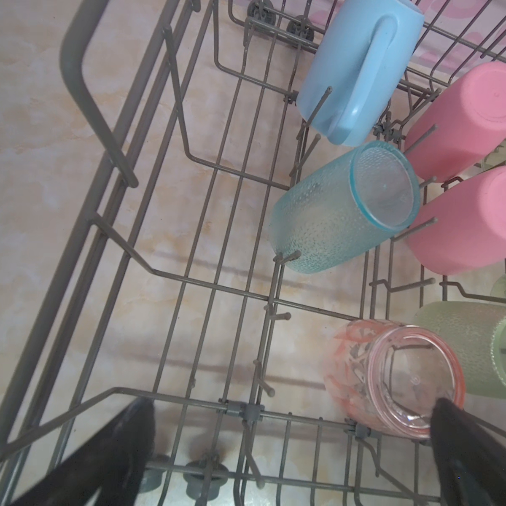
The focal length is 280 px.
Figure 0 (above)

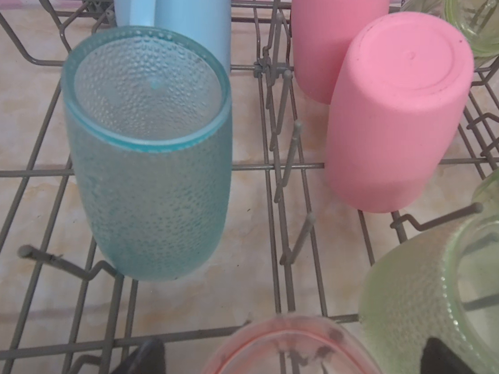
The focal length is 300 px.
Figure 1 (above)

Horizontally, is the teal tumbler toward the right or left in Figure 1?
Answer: Left.
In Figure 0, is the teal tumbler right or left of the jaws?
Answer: Right.
